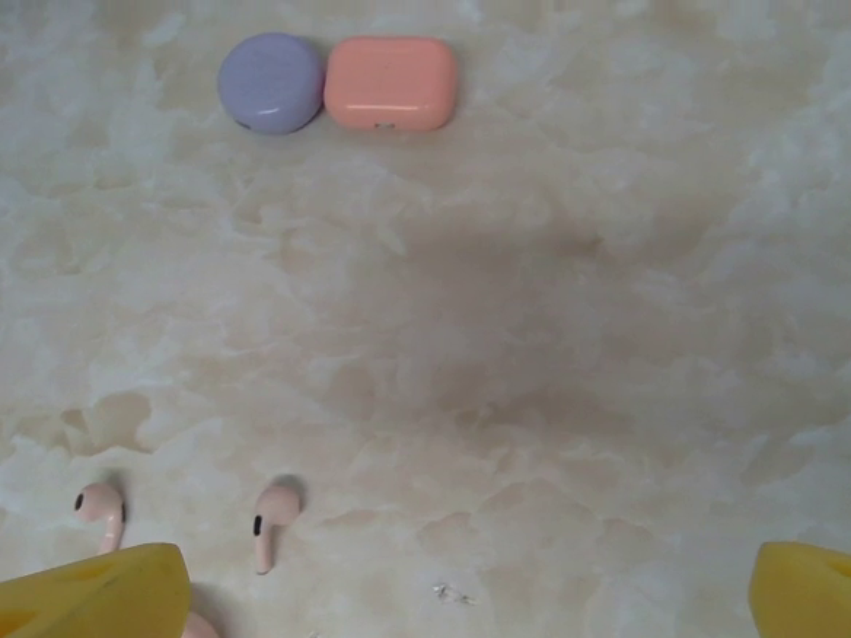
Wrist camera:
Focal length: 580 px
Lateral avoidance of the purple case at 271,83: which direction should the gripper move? right
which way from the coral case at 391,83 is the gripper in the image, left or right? right
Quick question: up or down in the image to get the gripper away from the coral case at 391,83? down
